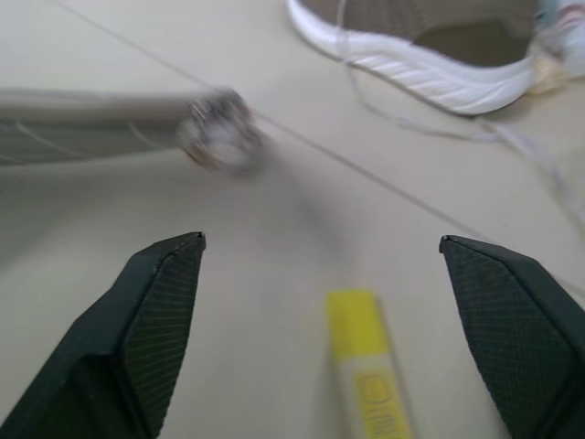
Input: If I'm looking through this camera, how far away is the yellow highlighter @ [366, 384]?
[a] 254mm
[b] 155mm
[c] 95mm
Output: b
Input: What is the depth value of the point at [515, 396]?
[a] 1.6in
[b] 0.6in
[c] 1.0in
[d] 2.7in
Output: d
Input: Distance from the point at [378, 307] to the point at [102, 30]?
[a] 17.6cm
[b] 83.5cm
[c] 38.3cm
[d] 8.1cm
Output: c
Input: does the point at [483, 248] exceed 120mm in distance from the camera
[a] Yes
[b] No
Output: b
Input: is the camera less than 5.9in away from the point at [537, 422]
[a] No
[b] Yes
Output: b
